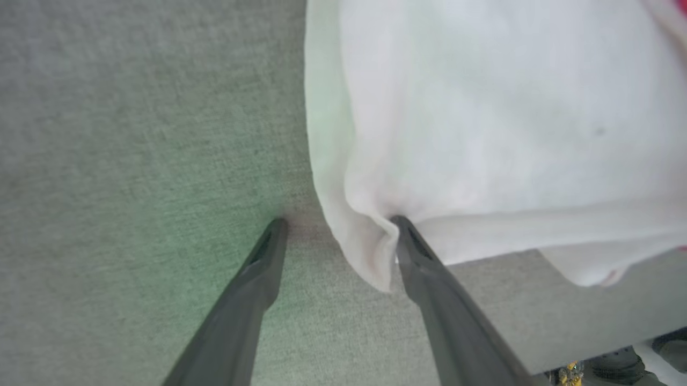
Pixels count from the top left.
### Pixel (220, 207) is how far from the camera?
[A] 0.20 m [B] 0.10 m
B

### Pixel (406, 193) and pixel (603, 296): how much farther off is the second one?
[A] 0.03 m [B] 0.05 m [C] 0.08 m
B

### Find the distance between pixel (277, 118) and the camera.
[A] 0.01 m [B] 0.05 m [C] 0.03 m [D] 0.09 m
D

### Depth reading at pixel (531, 171)?
[A] 0.18 m [B] 0.10 m [C] 0.31 m [D] 0.06 m
B

